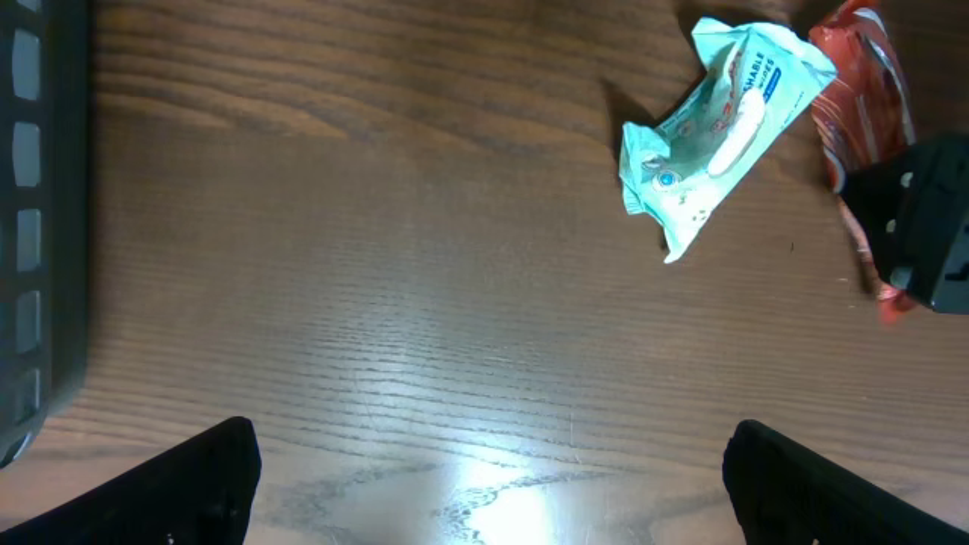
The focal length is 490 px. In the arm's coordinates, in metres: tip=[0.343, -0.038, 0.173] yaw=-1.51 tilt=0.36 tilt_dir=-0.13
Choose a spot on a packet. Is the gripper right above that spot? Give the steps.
Packet: at (688, 158)
Spot straight below the gripper: (463, 300)
Gap right in the picture ≈ 0.109 m
Gap up in the picture ≈ 0.076 m
Picture right, in the arm's axes = (cos(yaw), sin(yaw)) = (cos(-1.51), sin(-1.51)) = (0.061, -0.998)
Picture up, in the arm's axes = (-sin(yaw), cos(yaw)) = (0.998, 0.061)
Move = gap right * picture right + gap up * picture up = 0.109 * (0.061, -0.998) + 0.076 * (0.998, 0.061) = (0.082, -0.104) m
Target = tip + move = (0.343, -0.038) + (0.082, -0.104) = (0.425, -0.142) m
Length of the move = sqrt(0.082^2 + (-0.104)^2) = 0.132 m
Lined up (within 0.02 m)? 0.132 >= 0.02, so no
